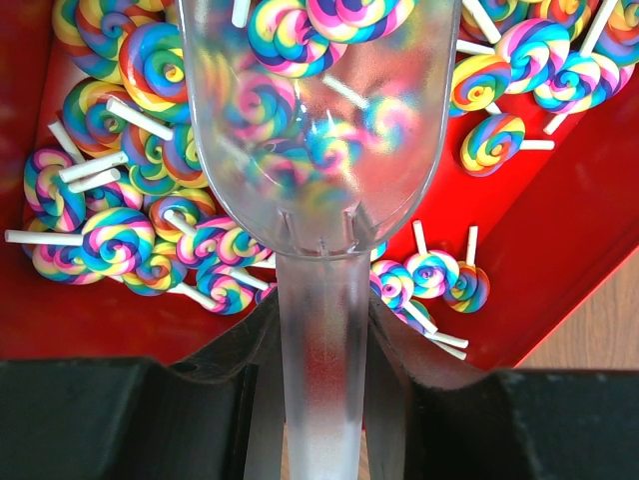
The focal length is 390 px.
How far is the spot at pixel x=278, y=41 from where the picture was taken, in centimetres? About 7.8 cm
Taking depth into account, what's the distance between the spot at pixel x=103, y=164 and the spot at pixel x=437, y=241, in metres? About 0.149 m
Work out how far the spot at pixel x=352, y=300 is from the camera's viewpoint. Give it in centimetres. About 10.4 cm
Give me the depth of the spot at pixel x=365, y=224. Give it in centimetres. About 9.4 cm
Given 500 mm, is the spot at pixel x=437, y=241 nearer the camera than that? Yes
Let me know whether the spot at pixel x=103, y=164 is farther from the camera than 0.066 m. Yes
